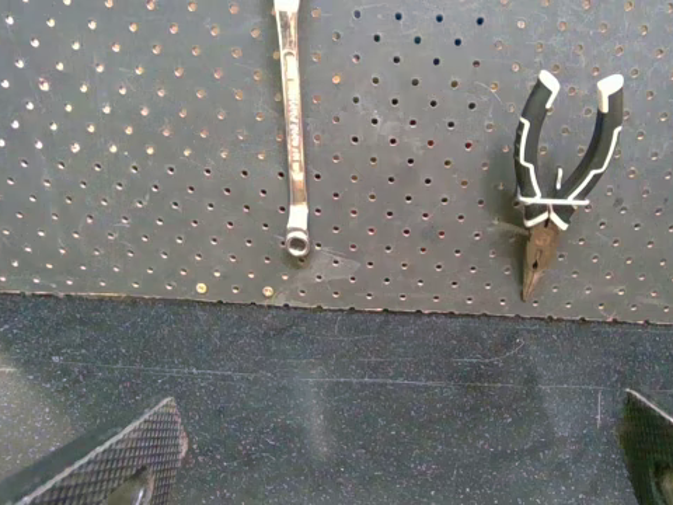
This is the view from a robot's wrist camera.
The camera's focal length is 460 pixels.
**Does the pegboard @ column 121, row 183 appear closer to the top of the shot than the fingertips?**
yes

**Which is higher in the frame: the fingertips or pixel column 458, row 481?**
the fingertips

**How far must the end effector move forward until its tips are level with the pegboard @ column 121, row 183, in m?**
0.231

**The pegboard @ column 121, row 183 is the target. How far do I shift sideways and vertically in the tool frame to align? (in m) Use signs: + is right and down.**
[-0.209, 0.026]

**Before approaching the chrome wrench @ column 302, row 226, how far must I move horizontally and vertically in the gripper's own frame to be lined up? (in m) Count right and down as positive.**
[-0.077, 0.053]

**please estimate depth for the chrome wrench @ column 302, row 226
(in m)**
0.323

